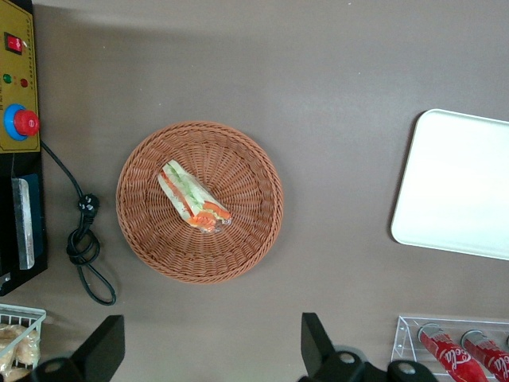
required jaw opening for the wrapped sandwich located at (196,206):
62 millimetres.
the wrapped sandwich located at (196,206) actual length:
149 millimetres.
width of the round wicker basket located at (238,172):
290 millimetres.
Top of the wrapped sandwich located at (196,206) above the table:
72 millimetres.
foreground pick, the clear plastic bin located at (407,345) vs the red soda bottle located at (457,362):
The red soda bottle.
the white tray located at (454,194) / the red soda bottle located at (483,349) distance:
305 millimetres.
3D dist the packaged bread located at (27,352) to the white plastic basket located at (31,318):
59 millimetres.
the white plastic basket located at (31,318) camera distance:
588 millimetres.
